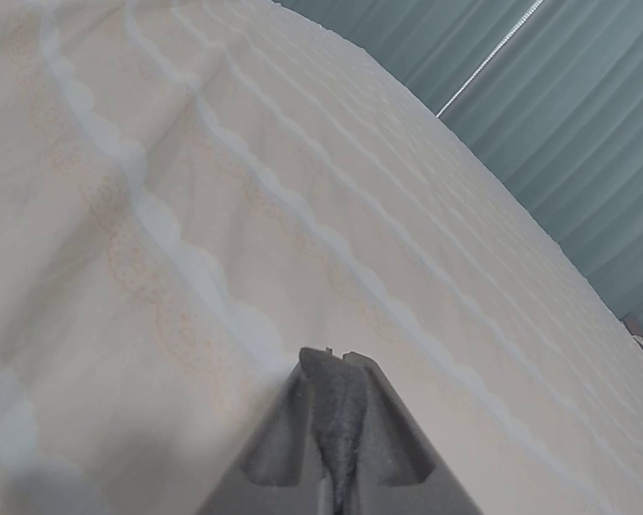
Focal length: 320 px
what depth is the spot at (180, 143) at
Roughly 5.9 inches.
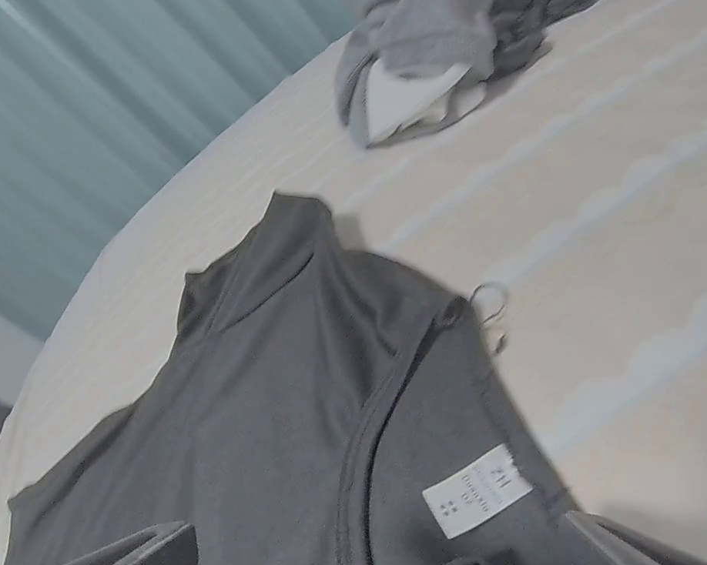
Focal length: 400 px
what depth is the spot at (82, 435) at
Roughly 15.1 inches.
